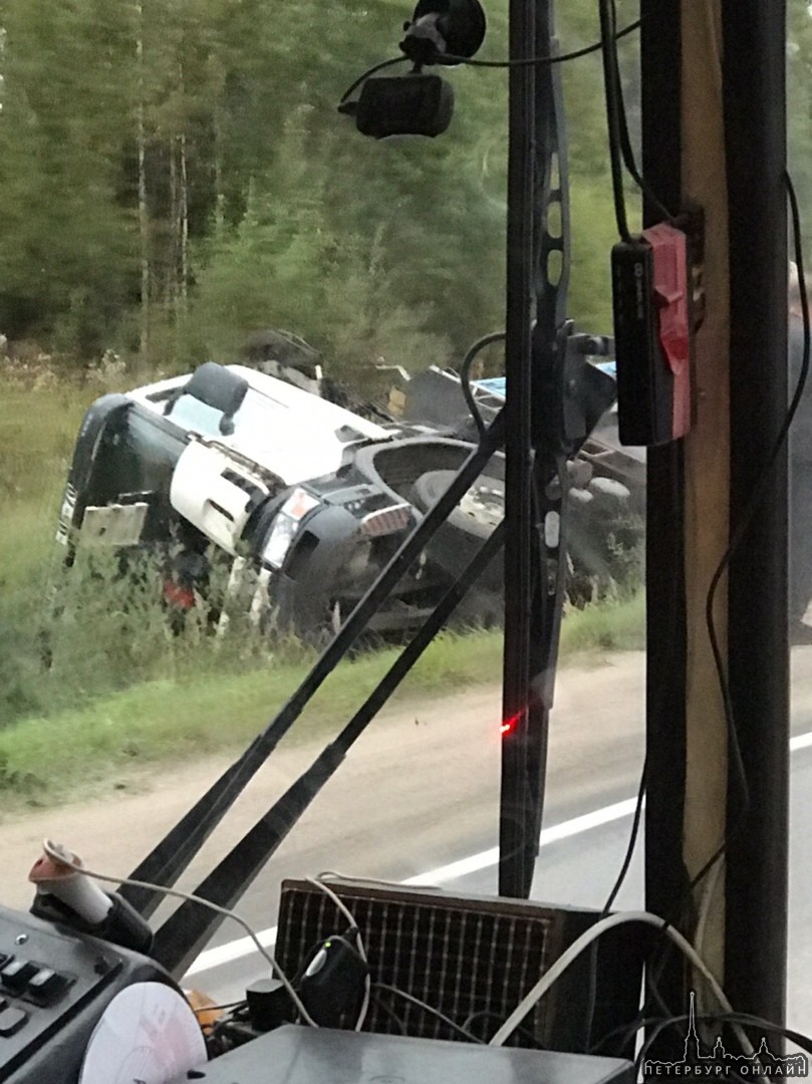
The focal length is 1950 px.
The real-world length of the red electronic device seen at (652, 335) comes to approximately 15 cm.
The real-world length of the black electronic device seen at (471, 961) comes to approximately 27 cm.
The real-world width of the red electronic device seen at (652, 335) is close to 5 cm.
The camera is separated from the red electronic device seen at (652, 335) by 136 cm.
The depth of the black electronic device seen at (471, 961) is 144 cm.
